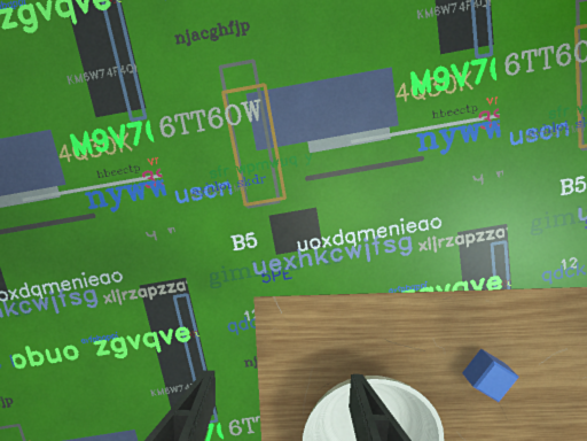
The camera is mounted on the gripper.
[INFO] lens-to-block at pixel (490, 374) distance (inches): 9
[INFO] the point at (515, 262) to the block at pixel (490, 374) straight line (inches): 3
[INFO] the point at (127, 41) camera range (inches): 8
